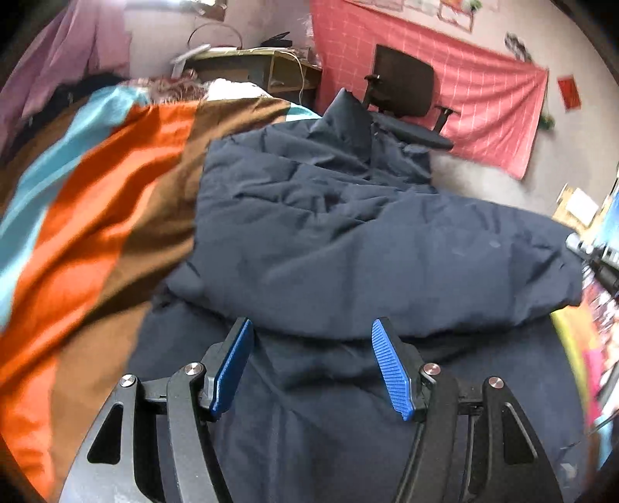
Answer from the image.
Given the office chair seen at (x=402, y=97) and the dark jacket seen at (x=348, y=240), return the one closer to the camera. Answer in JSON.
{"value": "dark jacket"}
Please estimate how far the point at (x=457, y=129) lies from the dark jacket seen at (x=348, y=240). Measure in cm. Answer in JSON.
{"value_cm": 177.9}
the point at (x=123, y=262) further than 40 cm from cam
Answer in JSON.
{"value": false}
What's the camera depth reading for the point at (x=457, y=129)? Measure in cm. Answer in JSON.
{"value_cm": 128.9}
